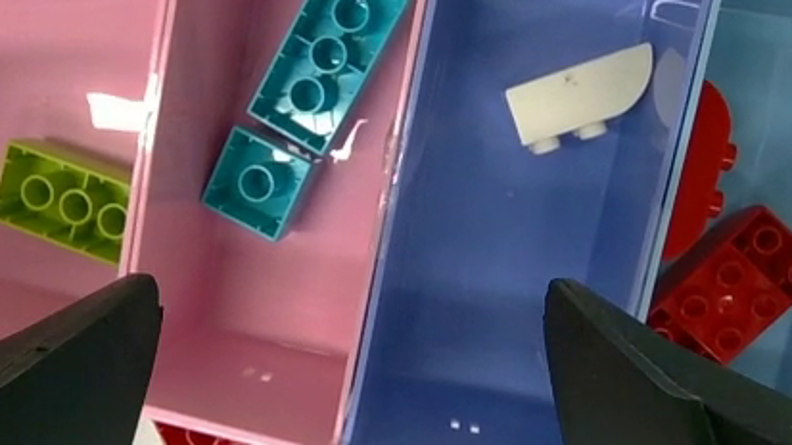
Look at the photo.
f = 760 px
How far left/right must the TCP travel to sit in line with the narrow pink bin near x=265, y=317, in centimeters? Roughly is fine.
4cm to the left.
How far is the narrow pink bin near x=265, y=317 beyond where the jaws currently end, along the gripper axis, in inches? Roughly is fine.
3in ahead.
